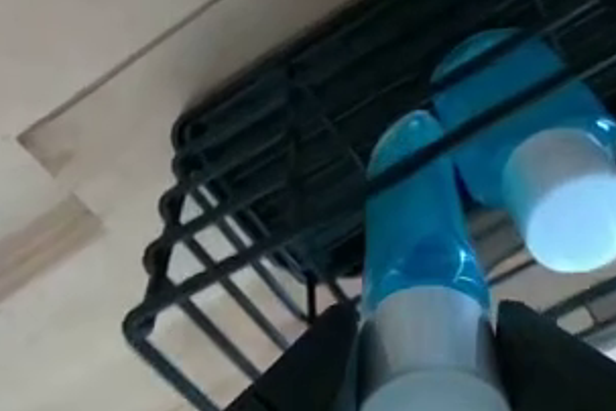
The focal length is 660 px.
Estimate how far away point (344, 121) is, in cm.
19.9
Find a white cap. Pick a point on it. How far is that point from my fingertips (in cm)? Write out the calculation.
Where the fingertips would meet: pixel (438, 337), depth ≈ 10.9 cm
White cap: pixel (570, 194), depth ≈ 10.0 cm
Ahead = object depth − fingertip depth = 10.0 − 10.9 = -0.9 cm
Right of the fingertips ≈ 1.9 cm
Down from the fingertips ≈ -2.3 cm
Total distance = √(ahead² + right² + down²) = √((-0.9)² + 1.9² + (-2.3)²) = 3.1 cm
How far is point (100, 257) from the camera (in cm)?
23.5
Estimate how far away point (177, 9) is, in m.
0.189
